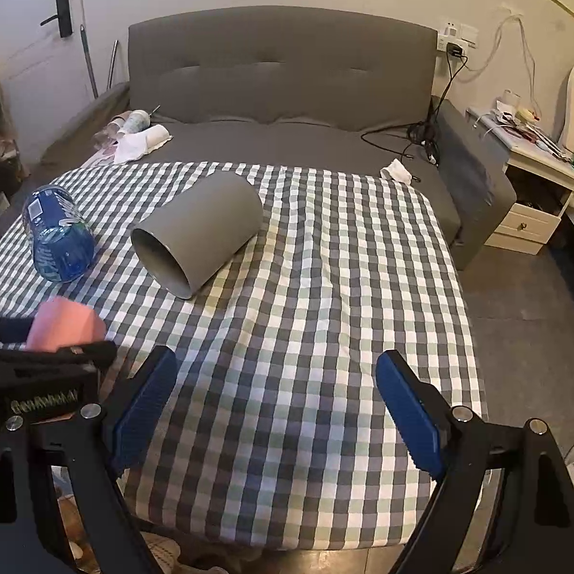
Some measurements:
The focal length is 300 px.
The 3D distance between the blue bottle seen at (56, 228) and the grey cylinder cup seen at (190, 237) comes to 13.4 centimetres.
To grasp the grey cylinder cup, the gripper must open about 6.7 centimetres.
